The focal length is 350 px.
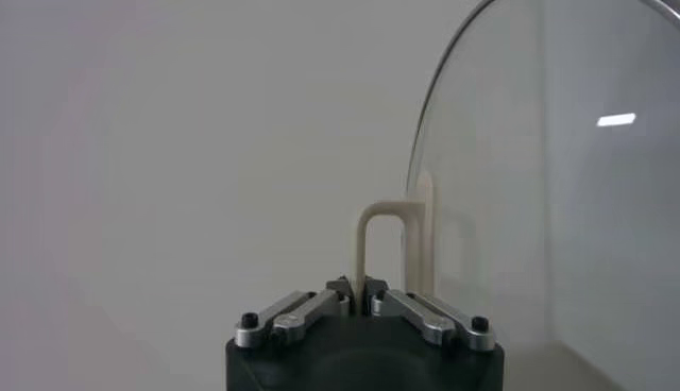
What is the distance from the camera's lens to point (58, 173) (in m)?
0.590

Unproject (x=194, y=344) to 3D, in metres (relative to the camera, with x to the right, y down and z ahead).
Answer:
(-0.241, 0.242, 0.569)

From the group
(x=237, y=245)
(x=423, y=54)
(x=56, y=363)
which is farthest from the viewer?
(x=56, y=363)

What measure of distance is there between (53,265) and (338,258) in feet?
1.635

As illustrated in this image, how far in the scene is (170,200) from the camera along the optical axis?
0.567 metres

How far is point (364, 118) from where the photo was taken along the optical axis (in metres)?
0.526

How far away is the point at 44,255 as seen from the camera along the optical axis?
600mm

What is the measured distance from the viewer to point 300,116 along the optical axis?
53.7 cm

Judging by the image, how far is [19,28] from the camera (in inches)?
23.17

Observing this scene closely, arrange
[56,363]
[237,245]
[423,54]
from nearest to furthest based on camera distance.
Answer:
[423,54] → [237,245] → [56,363]

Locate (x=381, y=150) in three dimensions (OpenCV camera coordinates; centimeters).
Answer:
(6.0, -7.0, 52.4)

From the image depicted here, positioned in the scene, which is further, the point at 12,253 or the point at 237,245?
the point at 12,253

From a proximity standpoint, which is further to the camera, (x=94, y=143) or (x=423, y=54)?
(x=94, y=143)

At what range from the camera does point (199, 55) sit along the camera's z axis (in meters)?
0.552

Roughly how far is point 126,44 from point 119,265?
0.365 metres

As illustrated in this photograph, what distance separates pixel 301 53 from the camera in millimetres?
533

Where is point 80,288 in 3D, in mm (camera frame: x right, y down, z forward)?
(-449, 157, 594)

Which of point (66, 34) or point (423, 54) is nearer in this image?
point (423, 54)

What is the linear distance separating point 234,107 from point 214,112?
34mm

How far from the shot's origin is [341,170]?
0.532 metres

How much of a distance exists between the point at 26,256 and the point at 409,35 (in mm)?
743

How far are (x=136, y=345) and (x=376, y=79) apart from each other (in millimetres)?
586

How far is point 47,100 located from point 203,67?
0.939 feet
